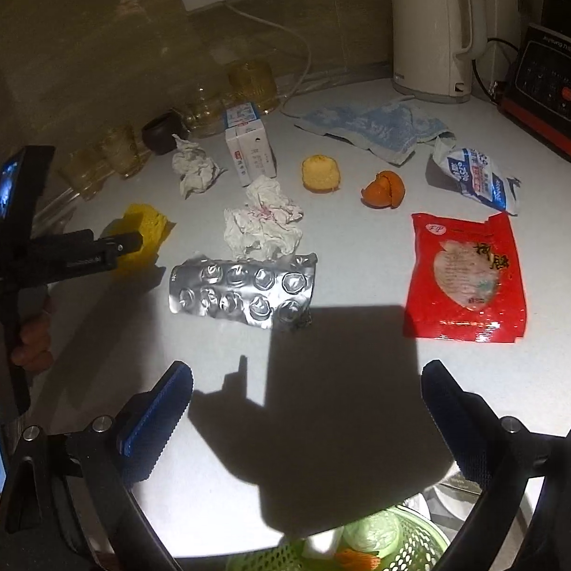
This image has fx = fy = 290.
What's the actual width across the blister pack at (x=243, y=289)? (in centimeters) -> That'd be about 5.0 centimeters.
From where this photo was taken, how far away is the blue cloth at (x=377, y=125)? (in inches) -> Estimated at 12.3 inches.
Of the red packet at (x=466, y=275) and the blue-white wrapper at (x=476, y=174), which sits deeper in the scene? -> Probably the blue-white wrapper.
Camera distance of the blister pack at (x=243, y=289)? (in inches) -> It's about 8.2 inches away.
